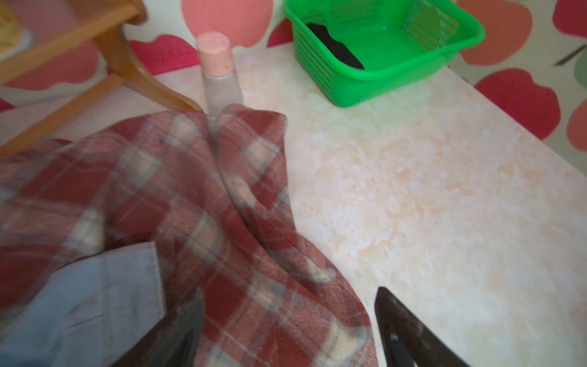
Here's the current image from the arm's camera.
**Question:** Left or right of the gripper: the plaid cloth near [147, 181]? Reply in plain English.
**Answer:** To grasp the plaid cloth near [147, 181], the jaws have to slide left.

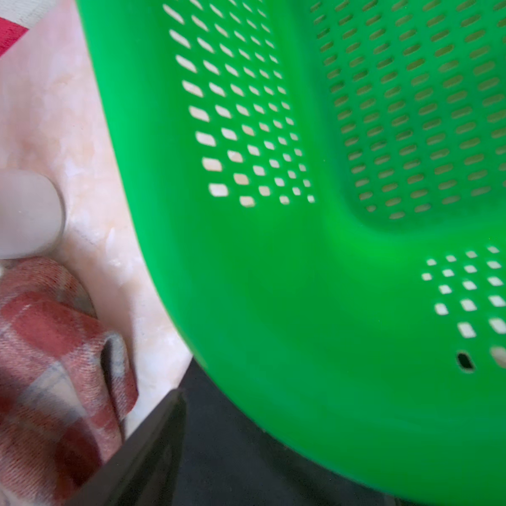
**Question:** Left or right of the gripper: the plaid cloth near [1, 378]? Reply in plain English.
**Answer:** To grasp the plaid cloth near [1, 378], the jaws have to slide left.

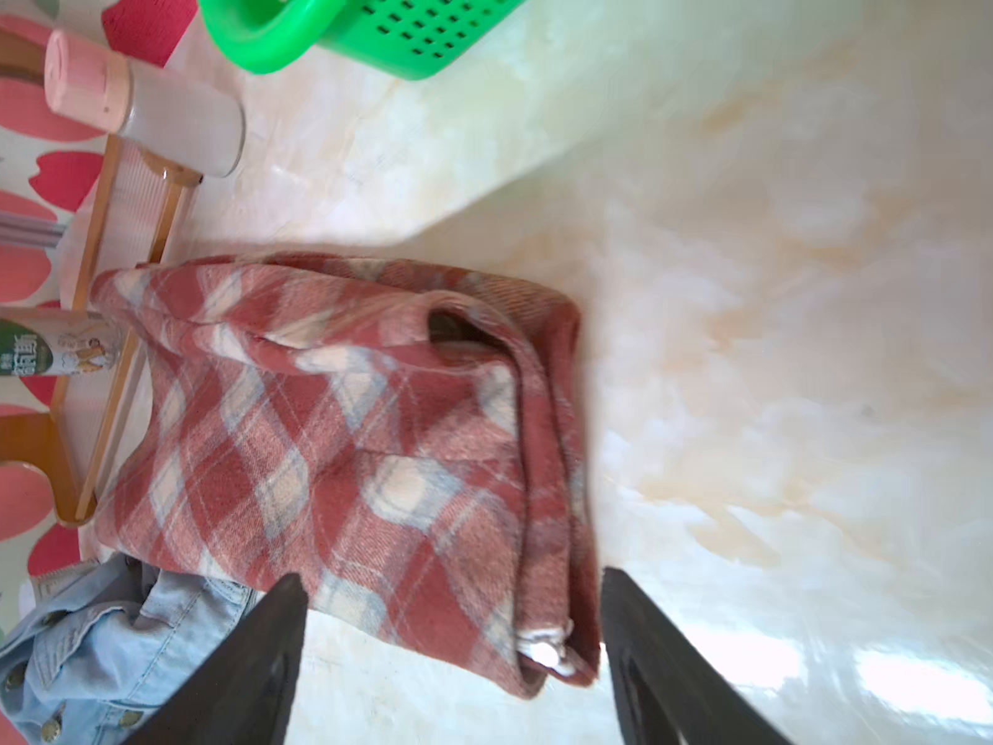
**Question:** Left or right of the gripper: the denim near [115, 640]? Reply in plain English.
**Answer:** To grasp the denim near [115, 640], the jaws have to slide left.

